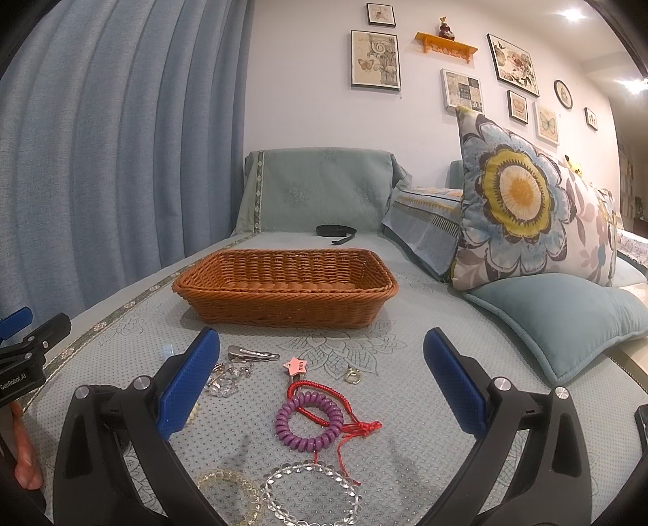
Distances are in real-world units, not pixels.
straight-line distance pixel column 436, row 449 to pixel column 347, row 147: 133 centimetres.
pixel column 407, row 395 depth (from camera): 20 centimetres.
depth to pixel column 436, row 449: 14 centimetres.
